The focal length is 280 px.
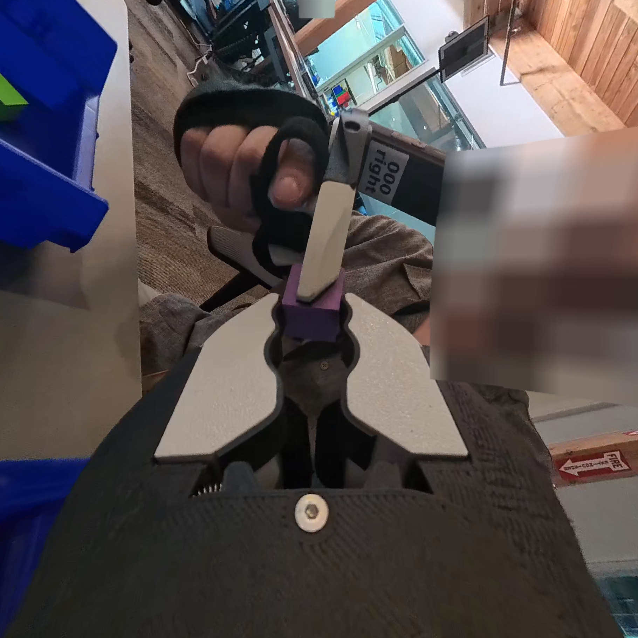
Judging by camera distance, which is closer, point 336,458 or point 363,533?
point 363,533

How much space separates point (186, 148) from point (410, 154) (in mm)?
143

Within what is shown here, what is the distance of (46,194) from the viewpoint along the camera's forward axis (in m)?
0.181

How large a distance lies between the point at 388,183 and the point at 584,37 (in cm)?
452.9

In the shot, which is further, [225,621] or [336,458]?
[336,458]

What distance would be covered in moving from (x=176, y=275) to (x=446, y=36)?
473.1 centimetres

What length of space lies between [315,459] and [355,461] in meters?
0.275

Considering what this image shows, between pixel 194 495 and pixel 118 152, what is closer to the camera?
pixel 194 495

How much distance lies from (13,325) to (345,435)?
0.268 m

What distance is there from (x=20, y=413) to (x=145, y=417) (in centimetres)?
20.6

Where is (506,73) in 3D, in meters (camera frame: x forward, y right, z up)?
(3.413, 2.245, 2.948)

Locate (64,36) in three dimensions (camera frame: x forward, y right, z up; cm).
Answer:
(25.5, -23.3, 26.0)

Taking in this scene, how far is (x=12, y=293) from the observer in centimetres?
21.0

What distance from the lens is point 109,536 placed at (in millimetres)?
49

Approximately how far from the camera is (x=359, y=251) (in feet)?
1.460

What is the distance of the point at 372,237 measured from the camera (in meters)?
0.450

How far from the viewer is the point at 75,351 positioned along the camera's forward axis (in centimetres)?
23.4

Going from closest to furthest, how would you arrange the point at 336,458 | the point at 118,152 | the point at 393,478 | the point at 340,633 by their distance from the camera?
1. the point at 340,633
2. the point at 393,478
3. the point at 336,458
4. the point at 118,152

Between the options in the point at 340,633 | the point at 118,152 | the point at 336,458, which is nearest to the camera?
the point at 340,633

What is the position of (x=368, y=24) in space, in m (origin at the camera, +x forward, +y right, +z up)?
(4.174, 0.732, 4.351)

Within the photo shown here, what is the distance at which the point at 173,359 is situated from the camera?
448mm

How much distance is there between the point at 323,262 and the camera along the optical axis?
114mm

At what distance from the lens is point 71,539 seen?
4.9cm
